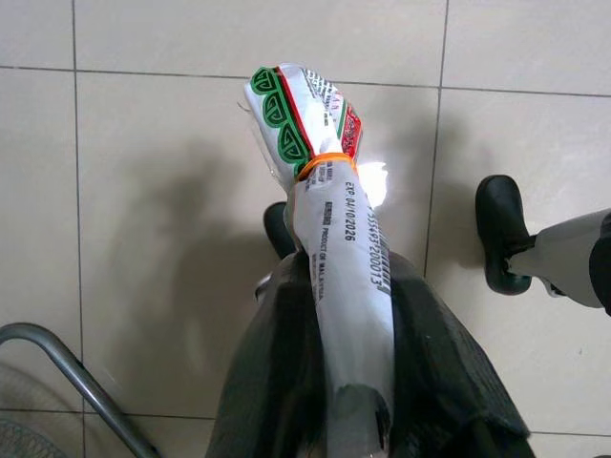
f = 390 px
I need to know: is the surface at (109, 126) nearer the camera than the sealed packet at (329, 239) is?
no
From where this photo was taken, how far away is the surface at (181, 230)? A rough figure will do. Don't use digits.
six hundred thirty millimetres
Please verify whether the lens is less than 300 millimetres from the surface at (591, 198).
no
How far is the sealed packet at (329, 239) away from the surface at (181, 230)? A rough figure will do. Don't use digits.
five hundred ninety-six millimetres
